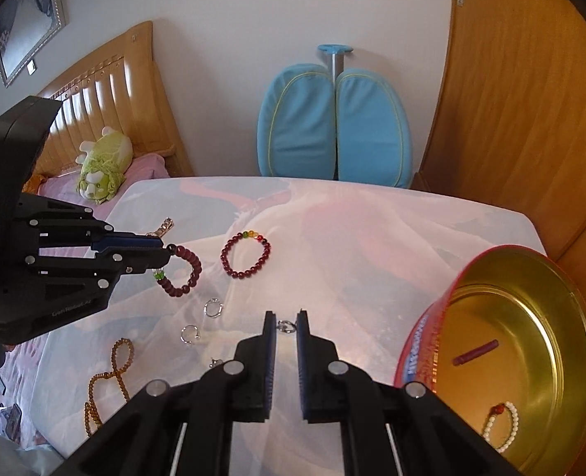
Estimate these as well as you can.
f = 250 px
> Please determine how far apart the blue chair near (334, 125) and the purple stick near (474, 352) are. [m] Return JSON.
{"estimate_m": 0.613}
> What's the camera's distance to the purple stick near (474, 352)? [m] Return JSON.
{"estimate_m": 0.197}
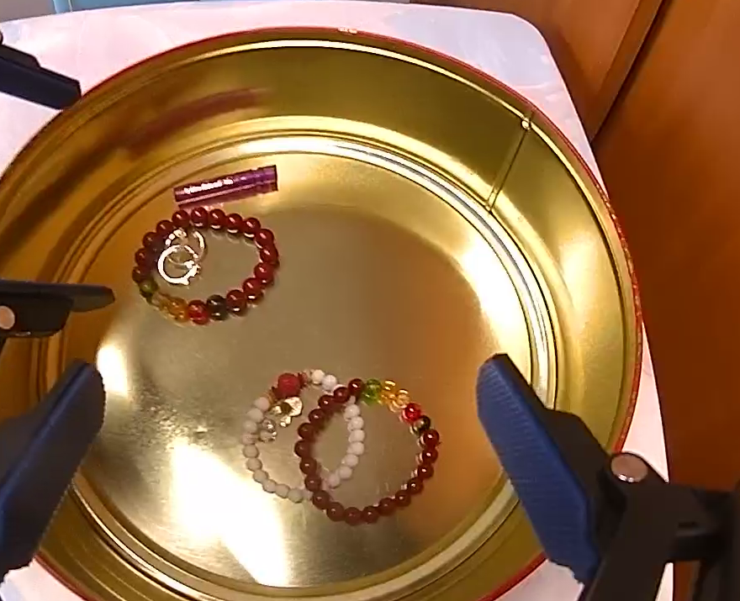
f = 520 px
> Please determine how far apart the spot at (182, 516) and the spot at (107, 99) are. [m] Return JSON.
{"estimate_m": 0.194}
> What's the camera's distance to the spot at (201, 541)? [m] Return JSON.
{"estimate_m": 0.198}
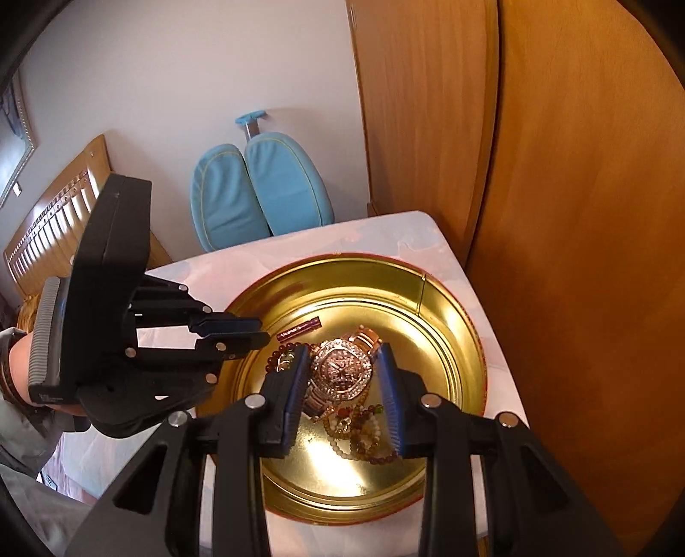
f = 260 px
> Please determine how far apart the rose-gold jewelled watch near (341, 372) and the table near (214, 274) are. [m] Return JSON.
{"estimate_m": 0.381}
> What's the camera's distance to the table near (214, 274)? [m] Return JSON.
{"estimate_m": 0.421}
